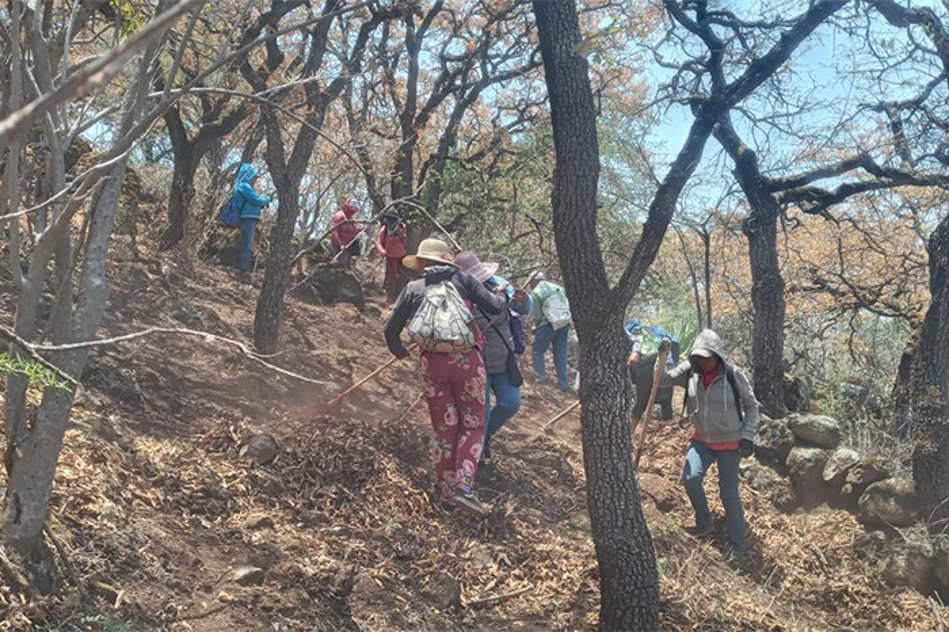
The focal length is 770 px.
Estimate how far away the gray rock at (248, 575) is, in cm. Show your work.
Edge pixels: (231, 575), (264, 575)
Actual size ≈ 16.5 cm
Apparent size = 264 - 231 = 33 px
Distance = focal length * actual size / apparent size = 770 * 16.5 / 33 = 385.0 cm
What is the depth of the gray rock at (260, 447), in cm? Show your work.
Edge pixels: (238, 450), (278, 450)
Actual size ≈ 26.8 cm
Apparent size = 278 - 238 = 40 px
Distance = focal length * actual size / apparent size = 770 * 26.8 / 40 = 515.9 cm
